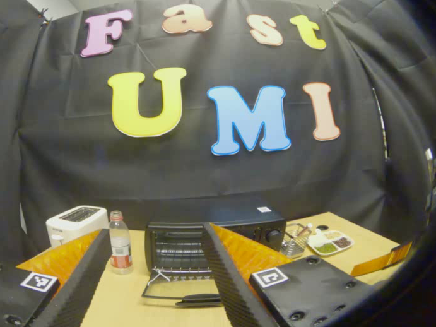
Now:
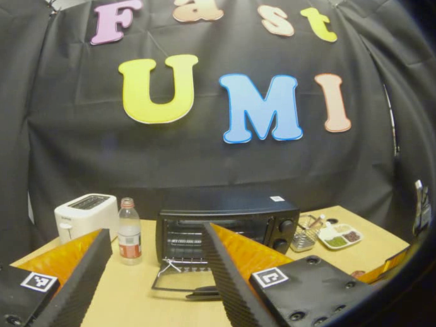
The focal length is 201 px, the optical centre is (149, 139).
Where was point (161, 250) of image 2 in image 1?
[150, 260]
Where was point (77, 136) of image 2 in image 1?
[68, 148]
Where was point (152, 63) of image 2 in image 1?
[141, 76]
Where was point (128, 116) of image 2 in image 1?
[117, 129]
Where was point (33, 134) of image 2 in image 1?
[24, 146]
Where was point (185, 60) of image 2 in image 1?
[174, 73]
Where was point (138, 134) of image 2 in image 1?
[128, 147]
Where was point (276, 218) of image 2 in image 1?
[262, 229]
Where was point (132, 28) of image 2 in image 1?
[121, 40]
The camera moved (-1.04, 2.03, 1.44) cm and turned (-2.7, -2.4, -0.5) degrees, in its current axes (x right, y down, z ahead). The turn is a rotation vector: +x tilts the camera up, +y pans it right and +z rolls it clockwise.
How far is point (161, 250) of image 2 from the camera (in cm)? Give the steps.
Match in image 1: (150, 260)
Lens distortion: too large to triangulate
Depth: about 45.6 cm
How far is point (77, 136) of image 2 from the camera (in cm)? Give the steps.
Match in image 1: (68, 148)
Lens distortion: too large to triangulate
Depth: about 89.7 cm
